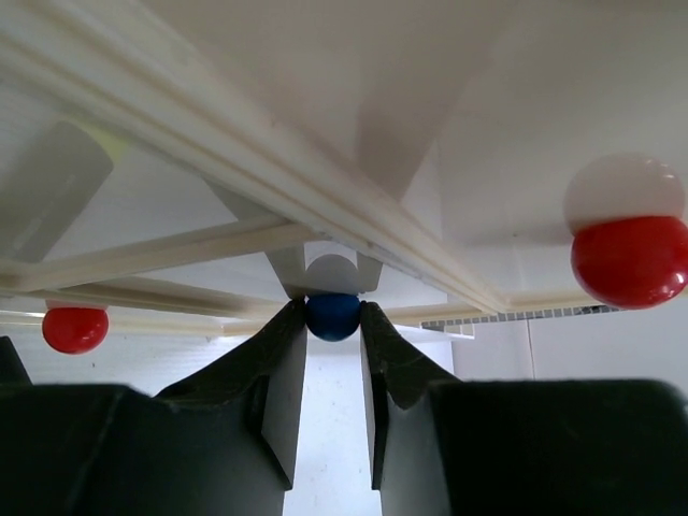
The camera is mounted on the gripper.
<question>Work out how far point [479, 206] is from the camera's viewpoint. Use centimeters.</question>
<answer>6.5</answer>
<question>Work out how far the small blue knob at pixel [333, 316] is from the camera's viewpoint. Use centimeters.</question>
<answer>13.6</answer>
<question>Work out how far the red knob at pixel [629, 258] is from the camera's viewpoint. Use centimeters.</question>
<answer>7.0</answer>
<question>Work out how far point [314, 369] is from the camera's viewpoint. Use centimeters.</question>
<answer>35.1</answer>
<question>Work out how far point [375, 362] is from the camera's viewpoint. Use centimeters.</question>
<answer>9.0</answer>
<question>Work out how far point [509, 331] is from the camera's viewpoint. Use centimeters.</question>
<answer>77.6</answer>
